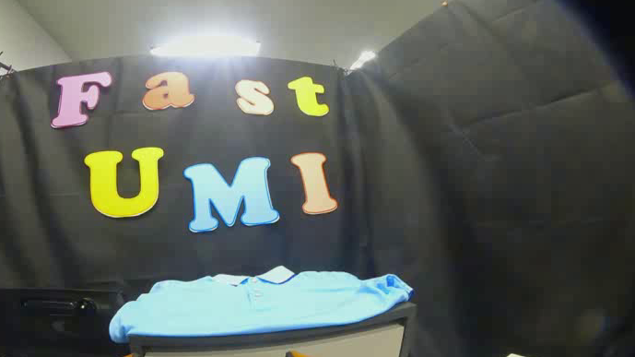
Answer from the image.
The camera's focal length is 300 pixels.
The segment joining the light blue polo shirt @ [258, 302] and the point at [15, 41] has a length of 2474 mm.
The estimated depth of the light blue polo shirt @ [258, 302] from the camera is 409 mm.
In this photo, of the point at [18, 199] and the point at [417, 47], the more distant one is the point at [417, 47].
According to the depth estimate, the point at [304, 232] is 1213 mm from the camera.
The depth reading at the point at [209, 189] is 1144 mm.
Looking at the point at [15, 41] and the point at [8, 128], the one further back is the point at [15, 41].
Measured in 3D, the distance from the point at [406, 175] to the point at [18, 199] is 1529 mm.
